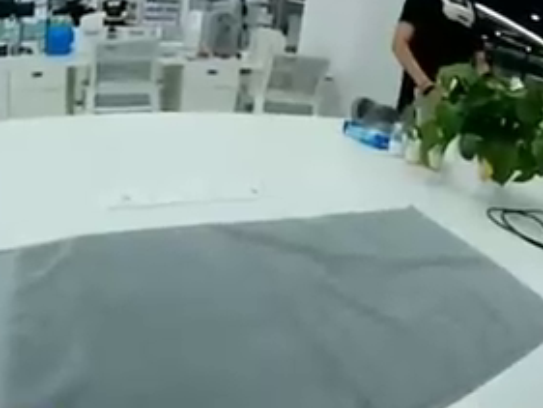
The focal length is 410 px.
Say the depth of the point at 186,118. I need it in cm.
105.9 centimeters

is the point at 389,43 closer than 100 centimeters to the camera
Nope

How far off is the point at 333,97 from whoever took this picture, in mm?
3150 millimeters

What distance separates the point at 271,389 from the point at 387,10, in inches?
138.5 inches

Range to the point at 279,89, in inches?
114.5 inches

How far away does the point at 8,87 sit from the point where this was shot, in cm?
219.1 centimeters

